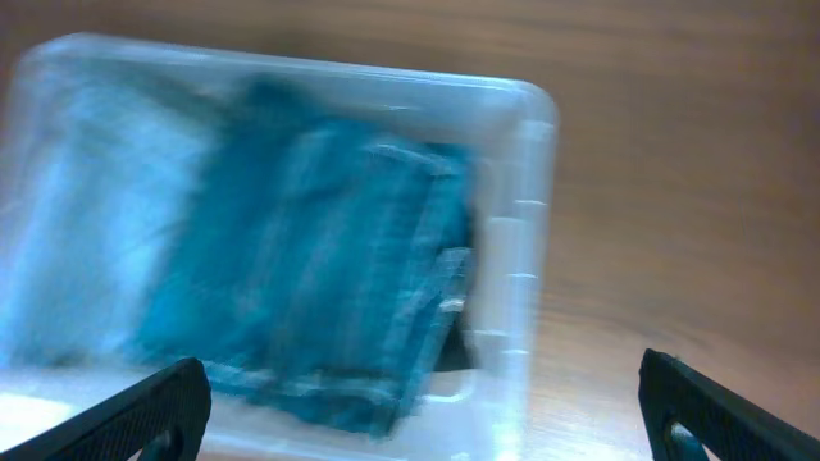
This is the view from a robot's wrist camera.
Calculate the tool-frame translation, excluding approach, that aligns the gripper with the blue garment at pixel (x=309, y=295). The gripper should go 7.2 centimetres left and 10.0 centimetres down.
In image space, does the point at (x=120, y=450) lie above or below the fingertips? In the shot, the point at (x=120, y=450) is below the fingertips.
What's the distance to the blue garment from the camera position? About 30.5 centimetres from the camera.
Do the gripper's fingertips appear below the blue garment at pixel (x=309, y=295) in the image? Yes.
